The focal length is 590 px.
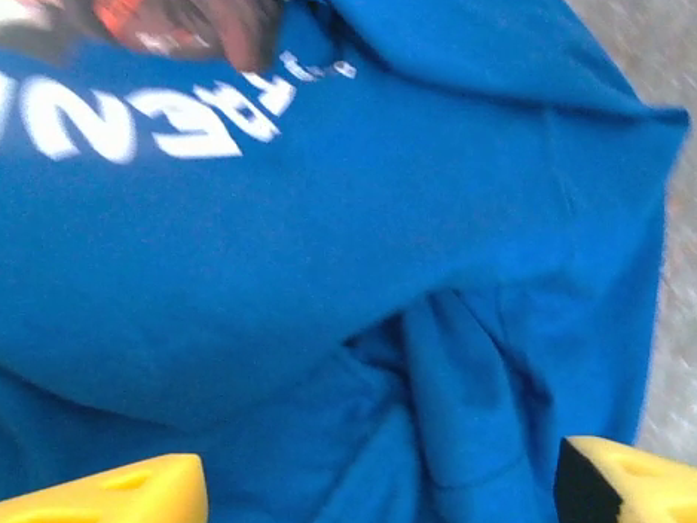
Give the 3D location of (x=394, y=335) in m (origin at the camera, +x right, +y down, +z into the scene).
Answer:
(0.018, 0.028, 0.224)

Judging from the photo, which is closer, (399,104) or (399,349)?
(399,349)

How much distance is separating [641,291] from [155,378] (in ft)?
0.73

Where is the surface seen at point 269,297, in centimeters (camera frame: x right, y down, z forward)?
(-2.4, 1.1, 18.0)

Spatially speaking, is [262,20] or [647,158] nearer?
[262,20]

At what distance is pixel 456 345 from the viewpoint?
22.1 centimetres

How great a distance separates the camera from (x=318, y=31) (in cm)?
27.1

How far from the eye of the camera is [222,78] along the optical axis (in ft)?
0.74

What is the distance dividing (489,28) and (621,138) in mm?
90

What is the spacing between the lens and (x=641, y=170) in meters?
0.29

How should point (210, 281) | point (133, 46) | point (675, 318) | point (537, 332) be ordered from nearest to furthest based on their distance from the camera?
point (210, 281) → point (133, 46) → point (537, 332) → point (675, 318)

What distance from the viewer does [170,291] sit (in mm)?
172

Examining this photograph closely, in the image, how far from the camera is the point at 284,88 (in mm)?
247

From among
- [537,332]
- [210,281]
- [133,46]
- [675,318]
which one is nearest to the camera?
[210,281]

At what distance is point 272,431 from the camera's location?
0.21 m

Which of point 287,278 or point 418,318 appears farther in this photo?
point 418,318

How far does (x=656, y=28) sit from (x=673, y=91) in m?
0.05

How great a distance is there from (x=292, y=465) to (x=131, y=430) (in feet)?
0.18

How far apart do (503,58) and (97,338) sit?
23.2 cm

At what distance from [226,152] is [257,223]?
0.03 metres

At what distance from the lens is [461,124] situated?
271 mm

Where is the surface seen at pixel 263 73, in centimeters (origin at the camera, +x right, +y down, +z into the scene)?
(-3.6, -7.9, 24.6)

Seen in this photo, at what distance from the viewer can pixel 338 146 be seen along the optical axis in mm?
236
